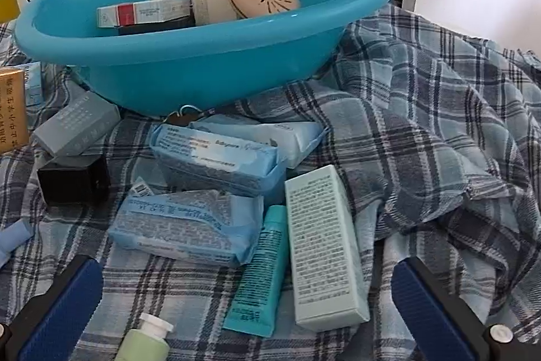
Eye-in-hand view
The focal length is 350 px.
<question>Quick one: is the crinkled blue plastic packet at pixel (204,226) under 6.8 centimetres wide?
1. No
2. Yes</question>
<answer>2</answer>
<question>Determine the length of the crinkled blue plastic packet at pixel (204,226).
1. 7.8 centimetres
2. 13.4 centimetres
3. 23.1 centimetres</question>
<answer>1</answer>
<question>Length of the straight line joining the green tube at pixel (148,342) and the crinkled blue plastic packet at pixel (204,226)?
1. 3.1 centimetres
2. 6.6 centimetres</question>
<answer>2</answer>
